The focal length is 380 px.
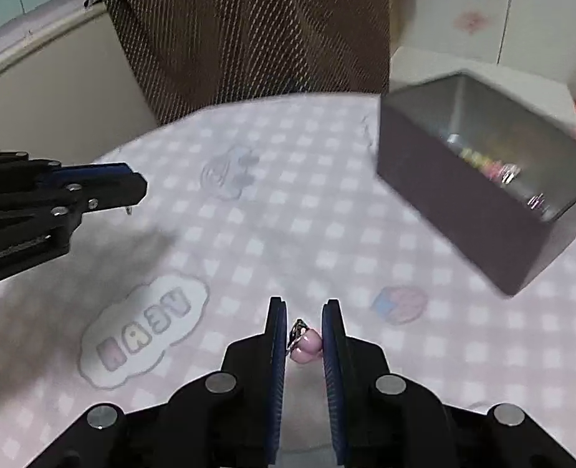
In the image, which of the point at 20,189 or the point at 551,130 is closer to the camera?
the point at 20,189

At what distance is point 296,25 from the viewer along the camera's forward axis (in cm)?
59.4

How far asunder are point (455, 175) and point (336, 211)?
9.1cm

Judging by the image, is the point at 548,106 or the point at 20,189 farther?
the point at 548,106

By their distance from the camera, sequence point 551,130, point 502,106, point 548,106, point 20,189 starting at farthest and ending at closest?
point 548,106
point 502,106
point 551,130
point 20,189

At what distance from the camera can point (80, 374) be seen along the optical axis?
0.20 meters

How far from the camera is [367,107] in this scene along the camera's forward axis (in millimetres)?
361

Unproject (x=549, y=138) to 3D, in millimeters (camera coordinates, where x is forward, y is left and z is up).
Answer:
(218, -183, 65)

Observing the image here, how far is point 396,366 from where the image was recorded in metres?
0.19

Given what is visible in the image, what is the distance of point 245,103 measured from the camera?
0.39 metres

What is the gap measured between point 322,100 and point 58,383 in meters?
0.34

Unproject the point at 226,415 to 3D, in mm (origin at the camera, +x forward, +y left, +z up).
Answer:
(70, 12, -36)

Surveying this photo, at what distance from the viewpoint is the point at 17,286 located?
251 millimetres

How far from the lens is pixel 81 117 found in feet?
2.54

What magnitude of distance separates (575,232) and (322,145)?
21.7 centimetres

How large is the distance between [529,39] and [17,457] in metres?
1.50

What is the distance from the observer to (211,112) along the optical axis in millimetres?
385
